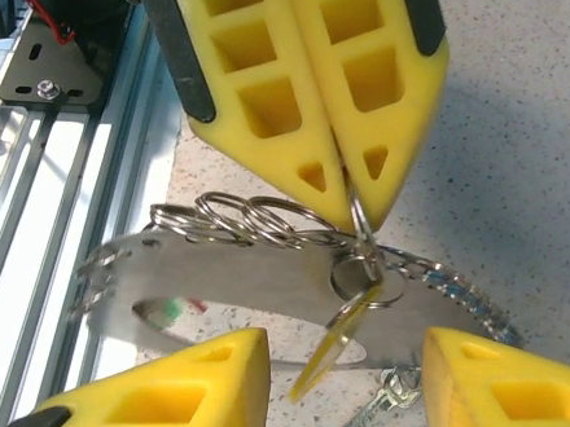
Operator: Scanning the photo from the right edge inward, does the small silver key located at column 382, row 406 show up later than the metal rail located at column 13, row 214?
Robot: No.
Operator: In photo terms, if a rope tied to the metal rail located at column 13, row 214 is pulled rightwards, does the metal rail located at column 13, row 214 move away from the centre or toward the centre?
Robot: Toward the centre.
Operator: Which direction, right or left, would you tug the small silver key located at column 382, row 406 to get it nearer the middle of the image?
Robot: Left.
